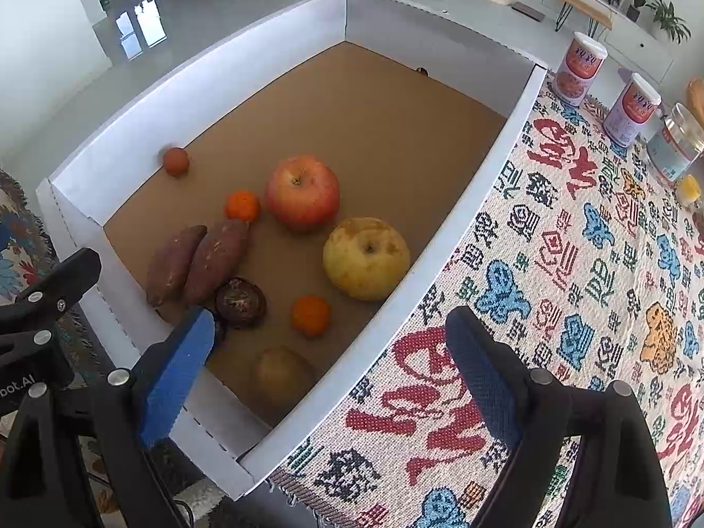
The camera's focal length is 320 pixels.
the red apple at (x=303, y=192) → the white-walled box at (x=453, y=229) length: 117 mm.
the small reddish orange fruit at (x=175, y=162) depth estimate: 304 mm.
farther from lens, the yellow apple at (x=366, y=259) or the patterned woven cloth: The patterned woven cloth.
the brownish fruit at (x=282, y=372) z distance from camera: 199 mm.
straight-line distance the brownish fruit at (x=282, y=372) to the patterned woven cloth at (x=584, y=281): 314 mm.
